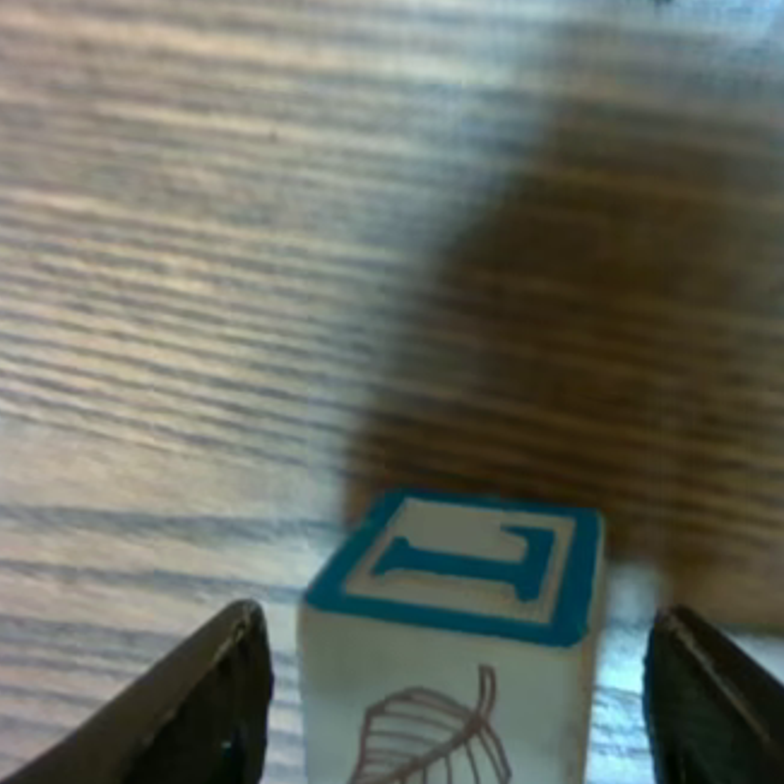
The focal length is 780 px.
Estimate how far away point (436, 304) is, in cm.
9.8
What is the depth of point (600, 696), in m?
0.107
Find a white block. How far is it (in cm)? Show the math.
Pixel: (453, 595)
Endpoints: (301, 644), (595, 644)
Apparent size = 595 - 301 = 294 px
Physical size: about 2.9 cm
Depth = focal length * physical size / apparent size = 780 * 2.9 / 294 = 7.7 cm
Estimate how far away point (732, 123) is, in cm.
8.5
